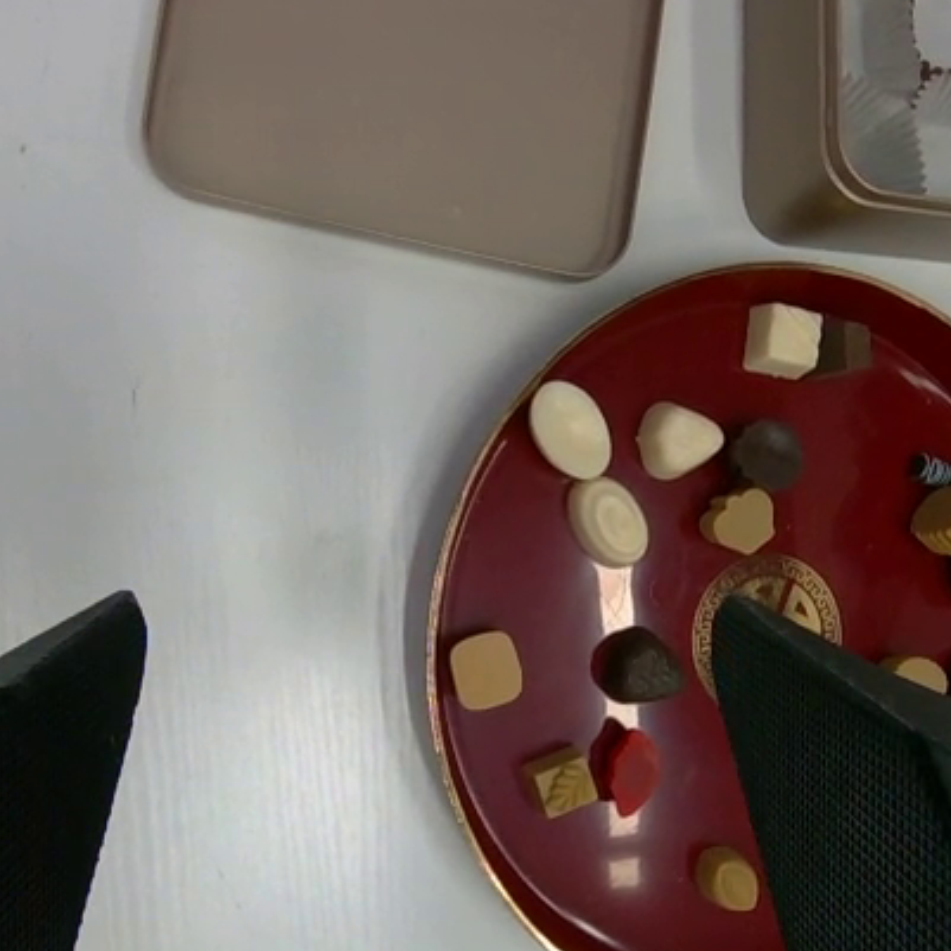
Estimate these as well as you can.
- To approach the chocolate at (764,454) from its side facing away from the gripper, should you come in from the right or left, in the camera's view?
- Right.
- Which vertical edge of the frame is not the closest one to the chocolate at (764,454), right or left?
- Left.
